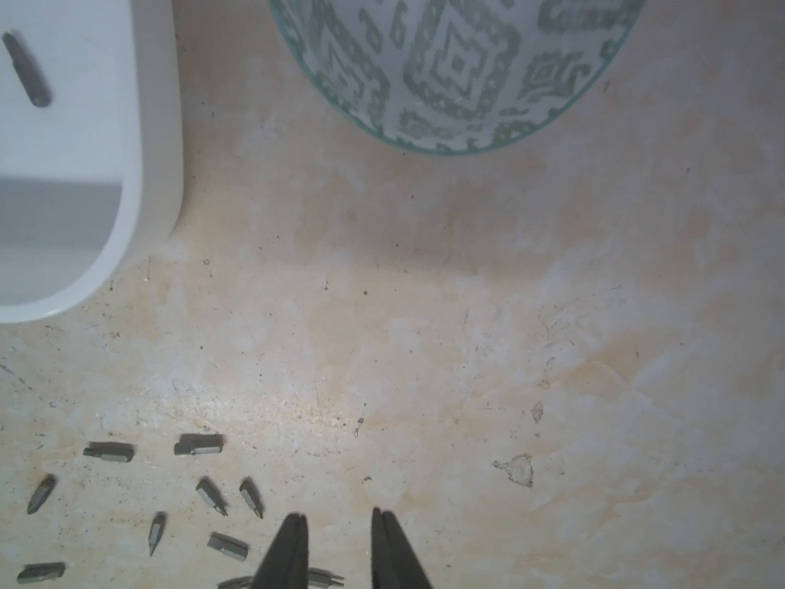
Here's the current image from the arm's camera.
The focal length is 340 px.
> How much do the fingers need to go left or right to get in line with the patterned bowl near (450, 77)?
Maybe 4.0 cm right.
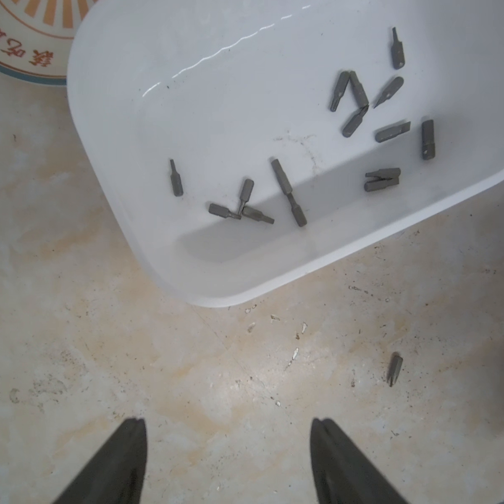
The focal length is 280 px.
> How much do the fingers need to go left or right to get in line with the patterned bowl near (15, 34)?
Maybe 13.6 cm left.
